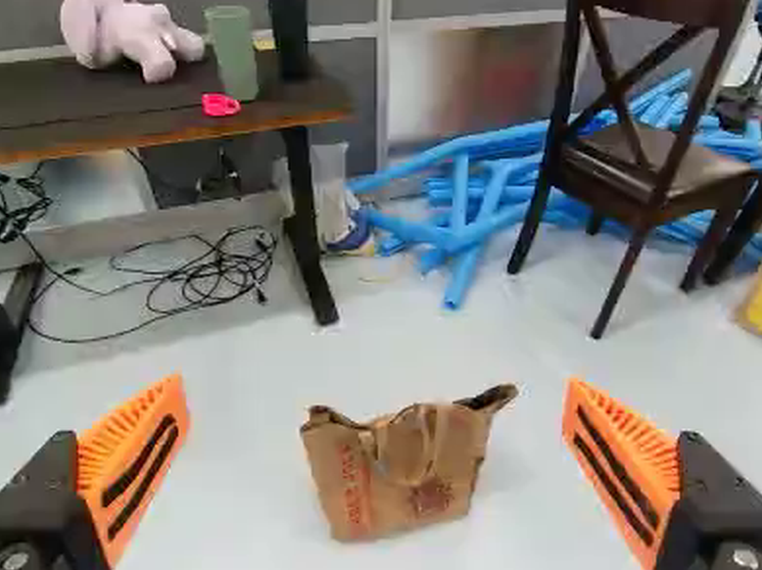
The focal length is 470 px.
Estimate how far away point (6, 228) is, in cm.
108.8
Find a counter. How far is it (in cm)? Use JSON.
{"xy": [143, 130], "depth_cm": 90.8}
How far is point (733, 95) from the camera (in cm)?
238.8
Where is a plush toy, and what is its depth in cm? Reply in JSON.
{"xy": [130, 34], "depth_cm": 107.6}
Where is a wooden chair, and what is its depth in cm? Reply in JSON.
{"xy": [635, 163], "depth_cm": 110.3}
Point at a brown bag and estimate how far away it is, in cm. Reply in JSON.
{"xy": [402, 476], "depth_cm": 87.5}
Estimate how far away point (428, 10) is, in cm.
152.4
